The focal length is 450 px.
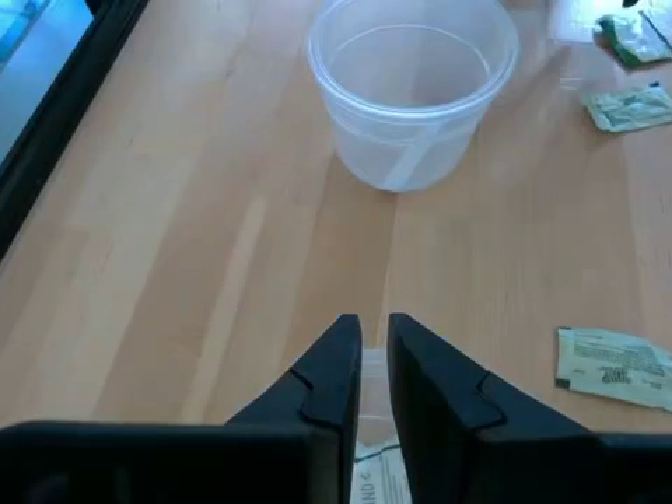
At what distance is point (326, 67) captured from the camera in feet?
0.798

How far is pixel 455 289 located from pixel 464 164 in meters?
0.090

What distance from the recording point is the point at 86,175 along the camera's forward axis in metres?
0.303

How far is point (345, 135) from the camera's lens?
25.9 cm

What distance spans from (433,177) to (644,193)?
13.3 cm

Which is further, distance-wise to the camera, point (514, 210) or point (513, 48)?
point (514, 210)

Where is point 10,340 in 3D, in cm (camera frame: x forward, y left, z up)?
(24.9, 18.7, -5.1)

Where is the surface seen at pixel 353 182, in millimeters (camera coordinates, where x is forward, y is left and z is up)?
(297, -11, 45)

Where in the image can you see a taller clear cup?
(410,91)

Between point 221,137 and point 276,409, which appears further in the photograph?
point 221,137

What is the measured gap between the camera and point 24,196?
0.943ft

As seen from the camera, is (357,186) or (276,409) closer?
(276,409)

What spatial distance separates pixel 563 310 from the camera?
0.830ft

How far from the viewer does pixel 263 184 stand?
298 millimetres

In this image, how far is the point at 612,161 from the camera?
0.982 ft

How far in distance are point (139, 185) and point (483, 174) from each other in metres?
0.228

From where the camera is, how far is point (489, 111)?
0.322 m

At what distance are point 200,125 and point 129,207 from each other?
0.262 feet
